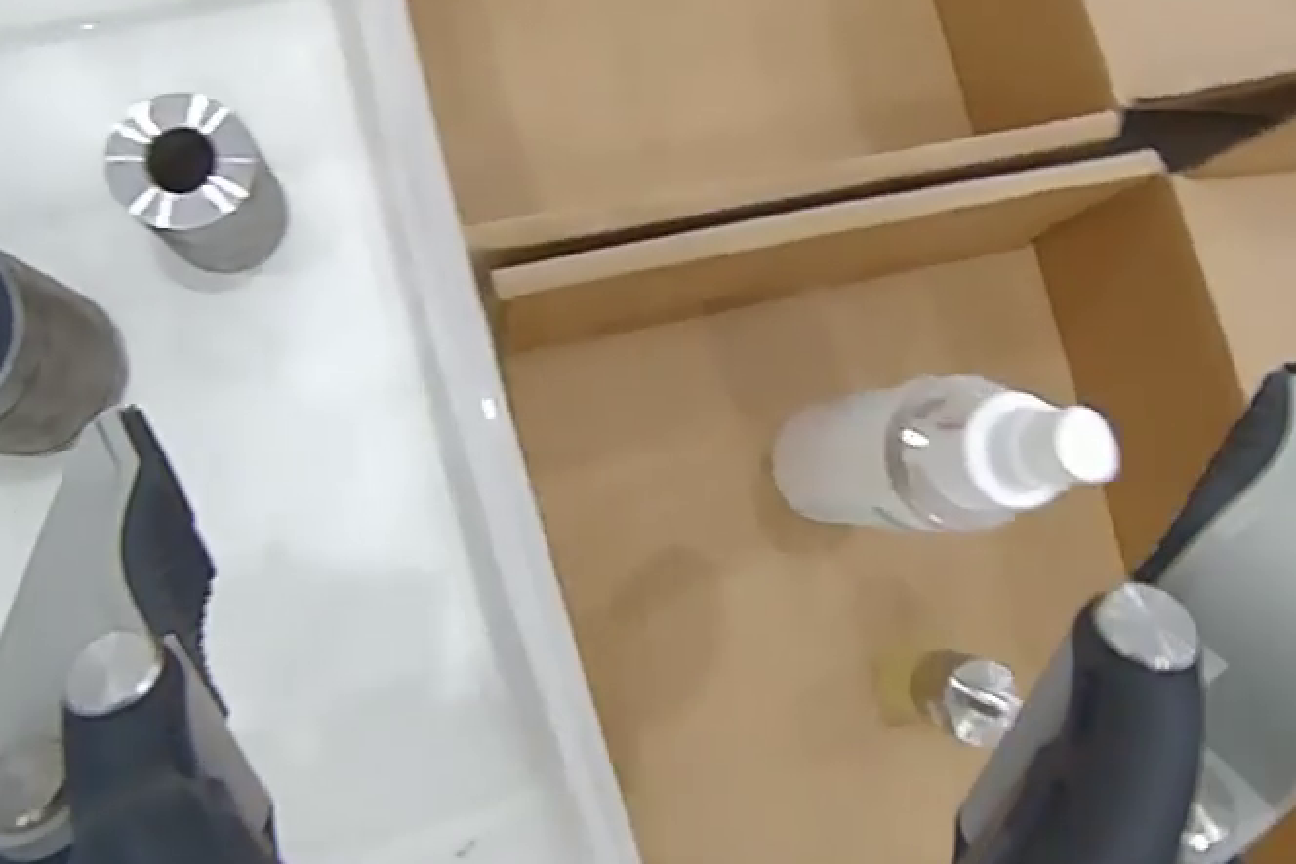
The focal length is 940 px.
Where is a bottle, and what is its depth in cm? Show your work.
Pixel: (941, 449)
Endpoints: (945, 377), (945, 529)
Apparent size = 529 - 377 = 152 px
Physical size ≈ 3.6 cm
Distance from the camera = focal length · physical size / apparent size = 940 · 3.6 / 152 = 22.3 cm
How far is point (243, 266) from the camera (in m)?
0.28
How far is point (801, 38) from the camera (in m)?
0.34
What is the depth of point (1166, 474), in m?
0.31
